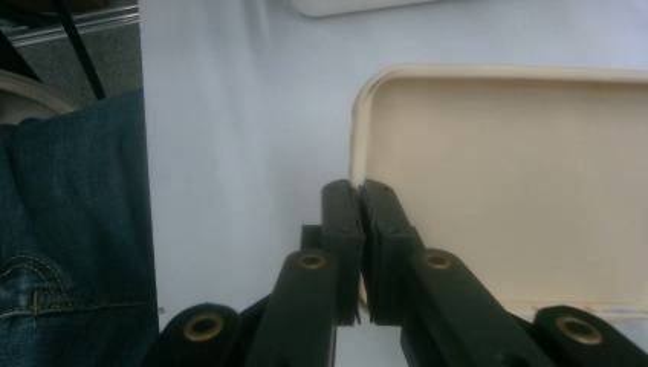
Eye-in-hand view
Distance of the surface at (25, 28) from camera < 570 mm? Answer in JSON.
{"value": false}
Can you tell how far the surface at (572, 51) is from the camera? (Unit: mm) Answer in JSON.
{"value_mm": 231}
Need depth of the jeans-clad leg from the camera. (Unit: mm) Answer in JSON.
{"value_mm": 219}
